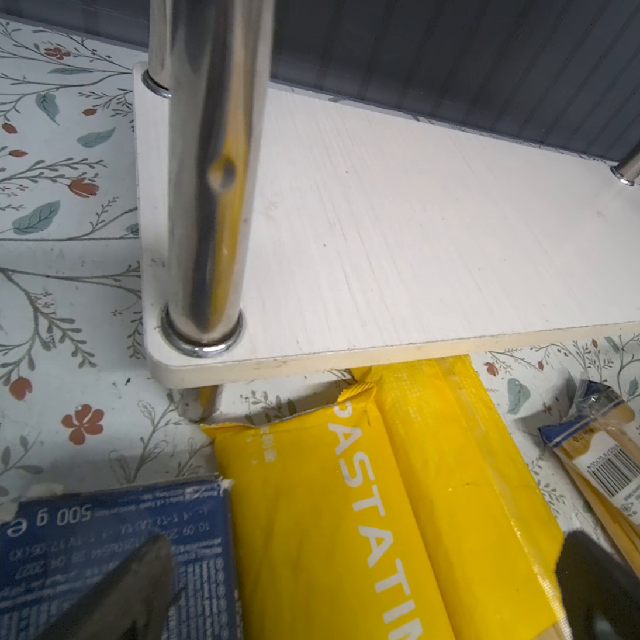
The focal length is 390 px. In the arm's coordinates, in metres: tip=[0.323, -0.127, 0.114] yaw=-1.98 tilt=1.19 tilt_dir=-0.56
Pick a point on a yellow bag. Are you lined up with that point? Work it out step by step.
Yellow bag: at (321, 526)
Where the gripper would land, going straight down: (297, 597)
Offset right in the picture ≈ 0.007 m
Offset up in the picture ≈ 0.024 m
Picture right, in the arm's axes = (cos(yaw), sin(yaw)) = (cos(-1.98), sin(-1.98)) = (-0.398, -0.917)
Picture up, in the arm's axes = (-sin(yaw), cos(yaw)) = (0.917, -0.398)
Move = offset right * picture right + offset up * picture up = 0.007 * (-0.398, -0.917) + 0.024 * (0.917, -0.398) = (0.019, -0.016) m
New position = tip + move = (0.323, -0.127) + (0.019, -0.016) = (0.342, -0.143) m
Distance to move = sqrt(0.019^2 + (-0.016)^2) = 0.025 m
Lined up (within 0.02 m)? 0.025 >= 0.02, so no
